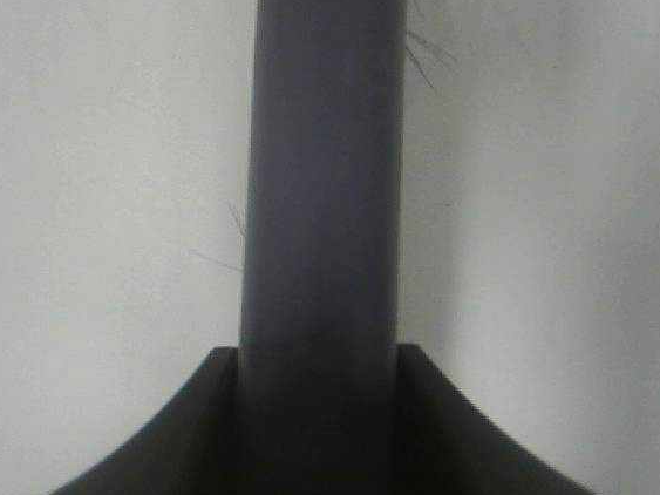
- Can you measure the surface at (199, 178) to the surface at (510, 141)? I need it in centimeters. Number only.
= 11.7
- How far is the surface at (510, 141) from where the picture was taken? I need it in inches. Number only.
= 8.8
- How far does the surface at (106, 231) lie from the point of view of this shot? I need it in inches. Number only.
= 8.6
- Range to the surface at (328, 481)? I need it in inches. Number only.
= 3.8
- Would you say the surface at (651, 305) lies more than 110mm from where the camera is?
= yes
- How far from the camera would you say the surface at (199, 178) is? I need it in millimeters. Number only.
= 217
